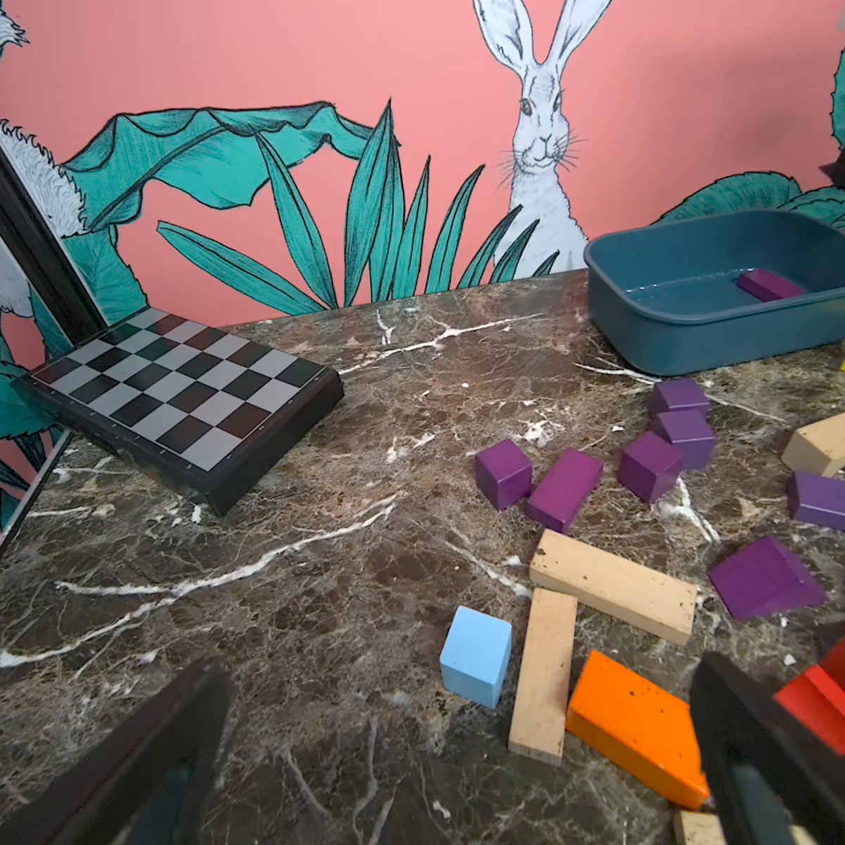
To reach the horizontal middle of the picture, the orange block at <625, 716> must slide left.
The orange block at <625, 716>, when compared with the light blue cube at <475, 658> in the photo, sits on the right.
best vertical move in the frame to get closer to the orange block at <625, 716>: down
